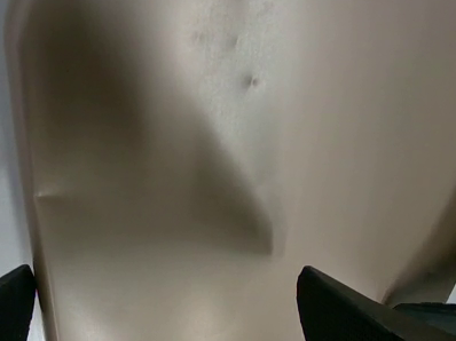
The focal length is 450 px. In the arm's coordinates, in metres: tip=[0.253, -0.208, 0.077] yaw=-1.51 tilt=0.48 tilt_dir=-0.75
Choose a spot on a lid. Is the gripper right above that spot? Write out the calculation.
Lid: at (238, 117)
Going straight down, the gripper lands at: (165, 280)
Error right in the image ≈ 0.020 m
Error up in the image ≈ 0.055 m
Image right, in the arm's axes = (cos(yaw), sin(yaw)) = (cos(-1.51), sin(-1.51)) = (0.061, -0.998)
Image up, in the arm's axes = (-sin(yaw), cos(yaw)) = (0.998, 0.061)
Move = error right * image right + error up * image up = 0.020 * (0.061, -0.998) + 0.055 * (0.998, 0.061) = (0.056, -0.017) m
Target = tip + move = (0.253, -0.208) + (0.056, -0.017) = (0.309, -0.225) m
Distance to move = sqrt(0.056^2 + (-0.017)^2) = 0.059 m
Lined up (within 0.02 m)? 0.059 >= 0.02, so no
